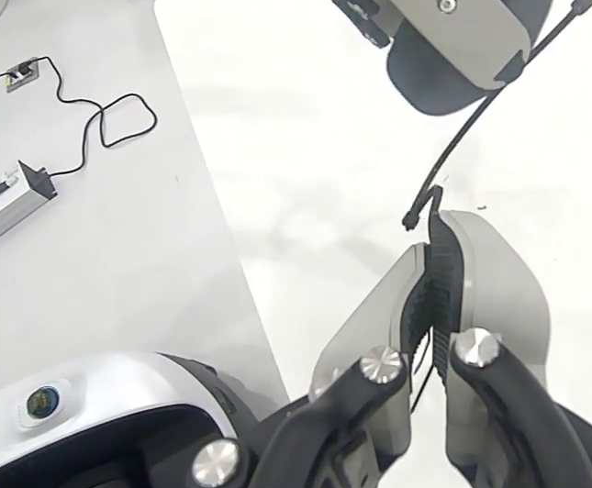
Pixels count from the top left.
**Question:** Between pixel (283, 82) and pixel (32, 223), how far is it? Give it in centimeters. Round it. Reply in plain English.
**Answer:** The real-world distance between pixel (32, 223) and pixel (283, 82) is approximately 117 centimeters.

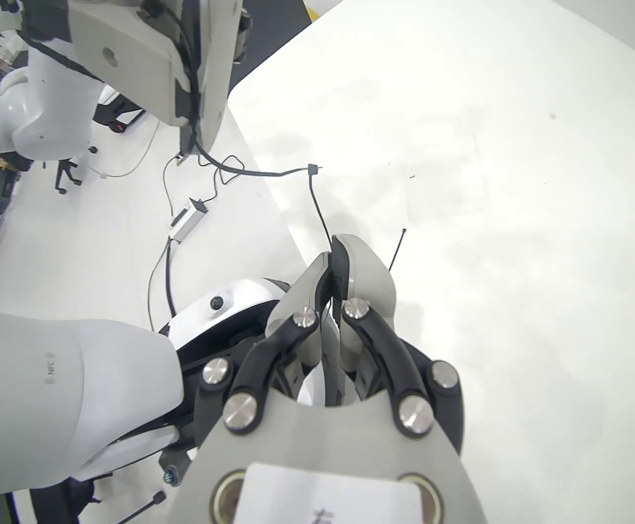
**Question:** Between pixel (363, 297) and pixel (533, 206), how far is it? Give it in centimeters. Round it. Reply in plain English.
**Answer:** The real-world distance between pixel (533, 206) and pixel (363, 297) is approximately 32 centimeters.

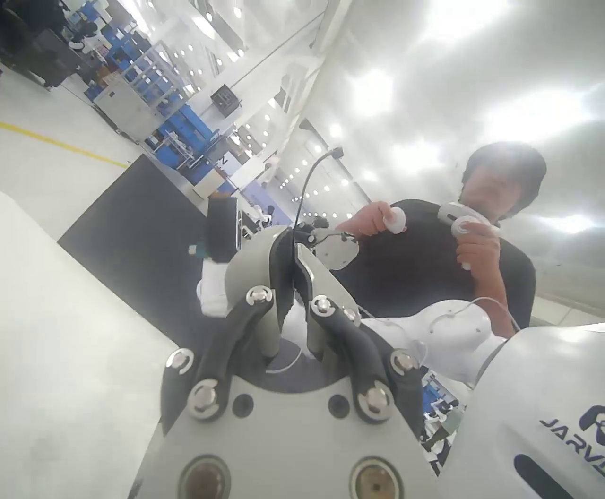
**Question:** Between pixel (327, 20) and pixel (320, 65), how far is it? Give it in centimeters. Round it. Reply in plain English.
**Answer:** The real-world distance between pixel (320, 65) and pixel (327, 20) is approximately 121 centimeters.

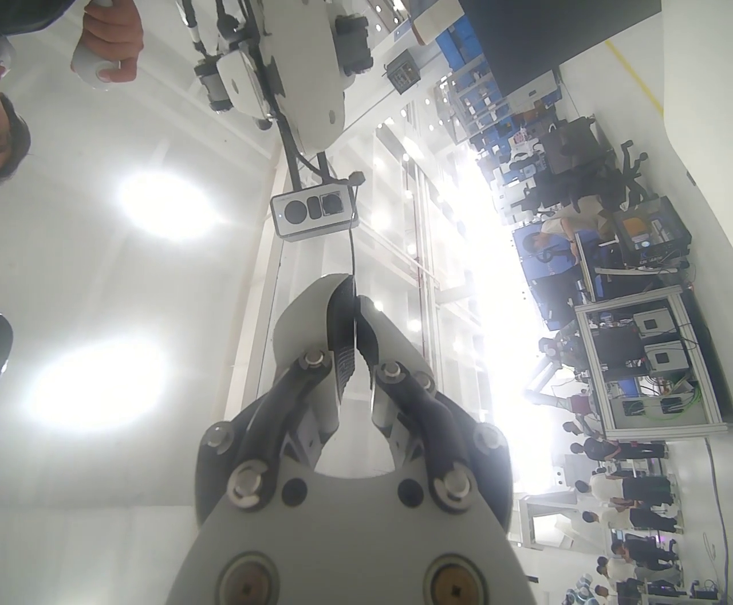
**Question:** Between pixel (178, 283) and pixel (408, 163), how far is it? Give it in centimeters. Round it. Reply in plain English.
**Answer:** The real-world distance between pixel (408, 163) and pixel (178, 283) is approximately 577 centimeters.

